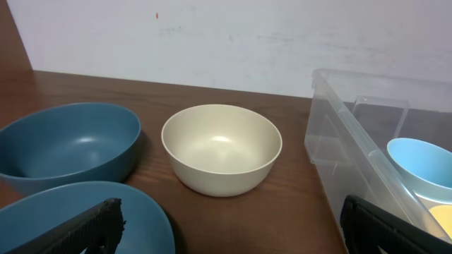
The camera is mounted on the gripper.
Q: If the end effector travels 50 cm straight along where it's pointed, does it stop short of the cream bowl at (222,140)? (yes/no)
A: No
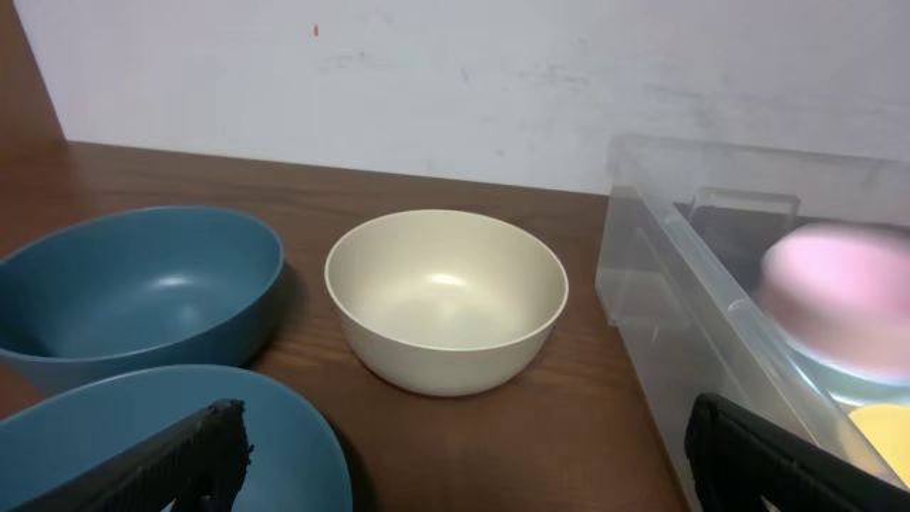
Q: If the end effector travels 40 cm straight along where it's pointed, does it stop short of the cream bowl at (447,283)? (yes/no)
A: No
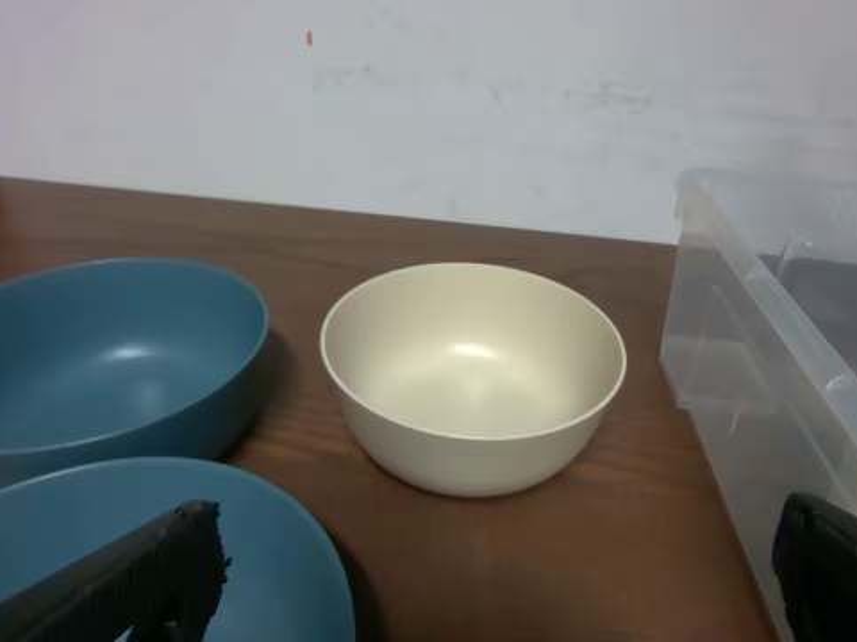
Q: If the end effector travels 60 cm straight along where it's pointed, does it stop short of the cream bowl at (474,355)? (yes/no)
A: No
